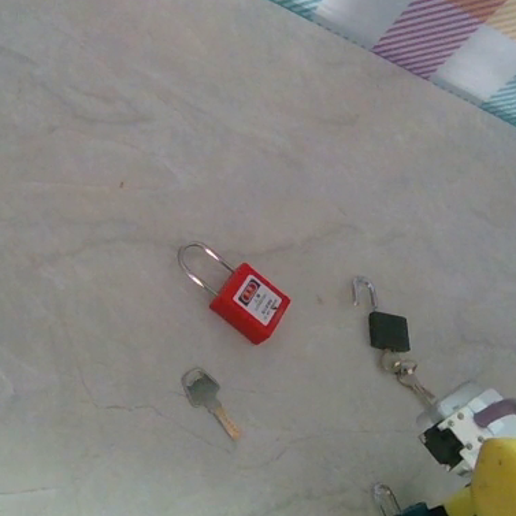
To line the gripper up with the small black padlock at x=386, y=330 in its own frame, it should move 6.0 in to the right and 6.5 in down.
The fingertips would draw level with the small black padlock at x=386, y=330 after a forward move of 11.7 in.
